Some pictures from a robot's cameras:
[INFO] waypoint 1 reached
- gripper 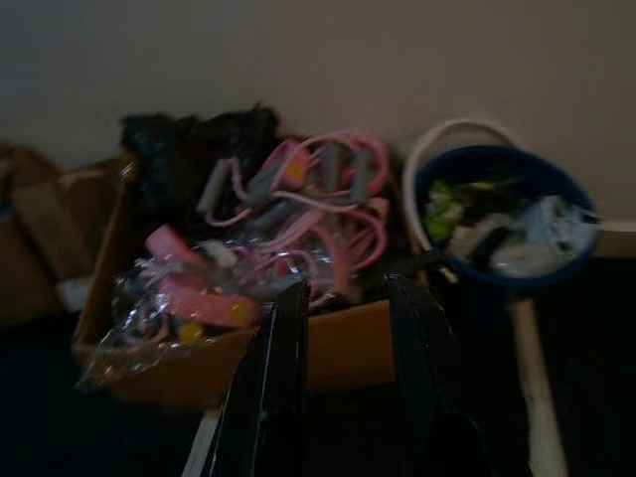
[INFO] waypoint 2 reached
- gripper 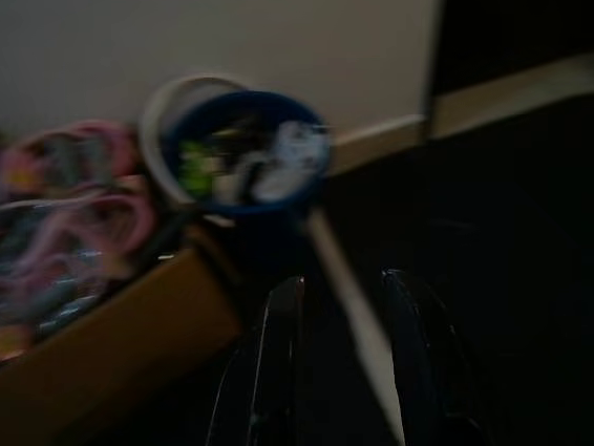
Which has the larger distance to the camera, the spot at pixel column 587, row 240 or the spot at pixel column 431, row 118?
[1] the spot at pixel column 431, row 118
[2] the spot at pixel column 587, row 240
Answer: [1] the spot at pixel column 431, row 118
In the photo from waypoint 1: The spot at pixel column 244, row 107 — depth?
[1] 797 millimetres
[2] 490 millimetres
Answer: [1] 797 millimetres
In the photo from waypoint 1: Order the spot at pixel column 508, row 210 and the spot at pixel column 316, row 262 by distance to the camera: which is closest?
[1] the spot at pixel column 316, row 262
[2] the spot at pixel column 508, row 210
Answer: [1] the spot at pixel column 316, row 262
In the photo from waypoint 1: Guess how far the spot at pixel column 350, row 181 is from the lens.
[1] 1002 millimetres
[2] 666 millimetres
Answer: [2] 666 millimetres
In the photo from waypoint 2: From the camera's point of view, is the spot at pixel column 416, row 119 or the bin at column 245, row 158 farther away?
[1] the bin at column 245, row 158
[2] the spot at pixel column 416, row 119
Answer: [2] the spot at pixel column 416, row 119
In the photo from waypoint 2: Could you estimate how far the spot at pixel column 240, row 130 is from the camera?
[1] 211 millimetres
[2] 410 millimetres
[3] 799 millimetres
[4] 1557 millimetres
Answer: [3] 799 millimetres
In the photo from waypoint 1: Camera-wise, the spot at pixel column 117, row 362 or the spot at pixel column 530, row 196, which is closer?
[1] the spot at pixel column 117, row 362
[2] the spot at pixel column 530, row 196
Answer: [1] the spot at pixel column 117, row 362
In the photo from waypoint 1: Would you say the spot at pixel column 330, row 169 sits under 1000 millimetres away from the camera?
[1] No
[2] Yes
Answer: [2] Yes
